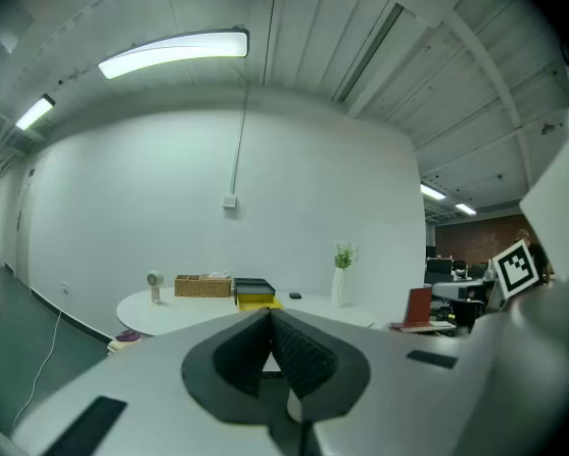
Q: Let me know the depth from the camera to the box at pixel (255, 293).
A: It's roughly 74.6 centimetres from the lens.
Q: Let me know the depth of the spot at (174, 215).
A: It's roughly 97.5 centimetres from the lens.
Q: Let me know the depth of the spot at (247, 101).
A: It's roughly 123.3 centimetres from the lens.
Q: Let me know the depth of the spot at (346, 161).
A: It's roughly 129.8 centimetres from the lens.
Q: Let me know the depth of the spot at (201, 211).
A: It's roughly 101.7 centimetres from the lens.
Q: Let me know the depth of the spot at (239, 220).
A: It's roughly 105.7 centimetres from the lens.
